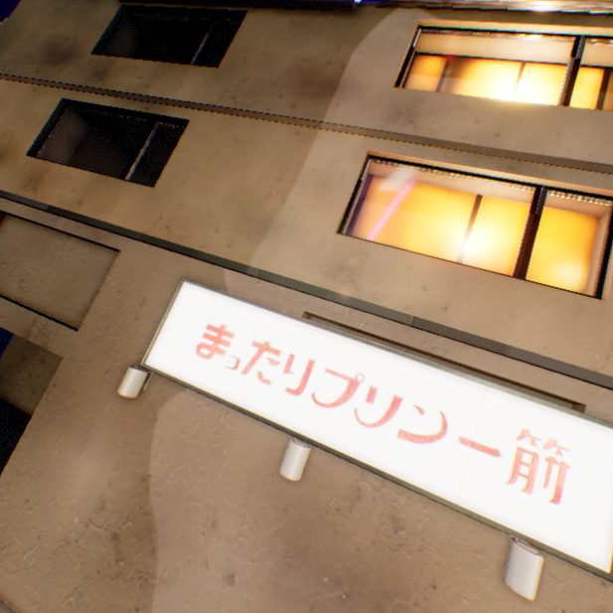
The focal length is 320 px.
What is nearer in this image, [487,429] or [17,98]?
[487,429]

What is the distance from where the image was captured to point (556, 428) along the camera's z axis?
360 cm

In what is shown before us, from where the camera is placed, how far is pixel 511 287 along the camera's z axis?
4.34 m

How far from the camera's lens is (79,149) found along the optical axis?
26.8 feet

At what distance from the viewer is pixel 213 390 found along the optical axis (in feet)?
15.0

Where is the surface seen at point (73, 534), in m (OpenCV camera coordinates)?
(-3.41, 3.32, 4.67)

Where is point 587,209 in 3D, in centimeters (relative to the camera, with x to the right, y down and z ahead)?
(433, -150, 485)

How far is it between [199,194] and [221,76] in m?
2.83

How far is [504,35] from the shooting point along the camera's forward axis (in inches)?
222

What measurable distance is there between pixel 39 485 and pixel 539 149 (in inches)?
366

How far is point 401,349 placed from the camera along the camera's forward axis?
15.4 ft

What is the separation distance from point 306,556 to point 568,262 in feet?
18.3

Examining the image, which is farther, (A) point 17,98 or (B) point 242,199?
(A) point 17,98

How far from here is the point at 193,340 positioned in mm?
4870

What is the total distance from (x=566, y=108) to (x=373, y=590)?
7.29 m

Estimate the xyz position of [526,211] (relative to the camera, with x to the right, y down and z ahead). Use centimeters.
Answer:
(359, -156, 517)

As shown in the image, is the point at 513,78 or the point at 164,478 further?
the point at 513,78

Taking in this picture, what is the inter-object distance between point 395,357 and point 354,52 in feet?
19.3

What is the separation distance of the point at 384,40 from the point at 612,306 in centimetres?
596

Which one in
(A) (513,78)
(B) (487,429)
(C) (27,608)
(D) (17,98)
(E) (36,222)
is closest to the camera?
(B) (487,429)

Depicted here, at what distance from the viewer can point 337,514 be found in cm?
403

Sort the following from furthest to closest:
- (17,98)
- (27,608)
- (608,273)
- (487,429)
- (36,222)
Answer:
(17,98) > (36,222) > (27,608) > (608,273) > (487,429)

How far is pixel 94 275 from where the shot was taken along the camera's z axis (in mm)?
6282
